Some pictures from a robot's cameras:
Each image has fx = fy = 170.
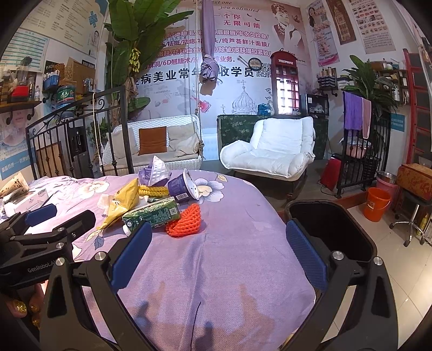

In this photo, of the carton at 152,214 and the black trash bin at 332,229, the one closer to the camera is the carton.
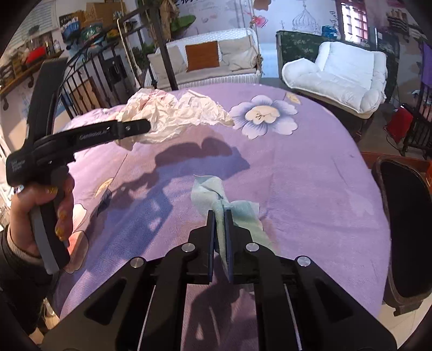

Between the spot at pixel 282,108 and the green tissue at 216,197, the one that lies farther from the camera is the spot at pixel 282,108.
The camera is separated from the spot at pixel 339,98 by 758 millimeters.
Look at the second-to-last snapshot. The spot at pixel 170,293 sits 174 millimeters from the camera.
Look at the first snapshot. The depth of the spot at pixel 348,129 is 1070 millimeters.
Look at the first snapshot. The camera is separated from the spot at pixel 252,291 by 178 millimeters.
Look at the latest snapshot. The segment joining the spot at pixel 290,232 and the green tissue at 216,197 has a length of 78 millimeters.
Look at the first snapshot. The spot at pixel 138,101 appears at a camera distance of 2313 millimeters.
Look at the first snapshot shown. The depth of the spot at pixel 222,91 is 2505 millimeters.
